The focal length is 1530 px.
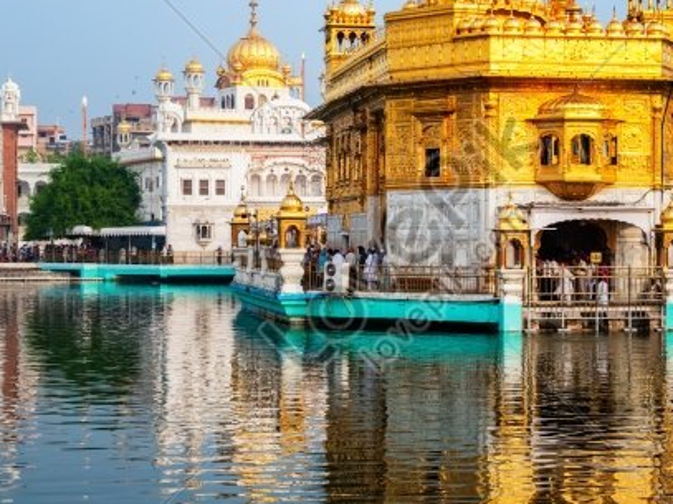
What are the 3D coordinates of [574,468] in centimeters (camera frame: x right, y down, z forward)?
(242, 220, 1541)

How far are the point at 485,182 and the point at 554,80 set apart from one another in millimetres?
2867

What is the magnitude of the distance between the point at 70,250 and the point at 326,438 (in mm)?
61859

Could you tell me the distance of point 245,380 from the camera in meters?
24.3

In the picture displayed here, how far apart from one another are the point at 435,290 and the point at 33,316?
42.9 feet

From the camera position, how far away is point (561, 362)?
85.7 feet

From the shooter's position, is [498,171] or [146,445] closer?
[146,445]

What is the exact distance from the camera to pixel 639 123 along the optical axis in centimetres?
3602

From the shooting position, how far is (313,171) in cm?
7880

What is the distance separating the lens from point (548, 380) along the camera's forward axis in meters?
23.4

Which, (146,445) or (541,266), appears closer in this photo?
(146,445)

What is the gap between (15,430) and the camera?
18492 millimetres

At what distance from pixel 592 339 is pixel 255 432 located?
14.1 meters

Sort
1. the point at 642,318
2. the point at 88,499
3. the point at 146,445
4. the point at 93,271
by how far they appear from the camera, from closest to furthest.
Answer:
the point at 88,499
the point at 146,445
the point at 642,318
the point at 93,271

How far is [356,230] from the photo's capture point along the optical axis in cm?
4212

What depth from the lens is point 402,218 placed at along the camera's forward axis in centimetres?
3740

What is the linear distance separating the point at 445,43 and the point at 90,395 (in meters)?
16.8

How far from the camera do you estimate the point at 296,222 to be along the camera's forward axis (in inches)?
1495

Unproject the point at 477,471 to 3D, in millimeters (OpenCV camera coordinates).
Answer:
(1407, 2200, 15244)

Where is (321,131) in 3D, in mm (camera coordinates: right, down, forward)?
(-724, -6015, 76331)

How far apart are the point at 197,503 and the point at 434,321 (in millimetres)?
19454

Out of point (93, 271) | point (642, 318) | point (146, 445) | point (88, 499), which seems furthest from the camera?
point (93, 271)

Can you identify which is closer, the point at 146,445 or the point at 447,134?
the point at 146,445
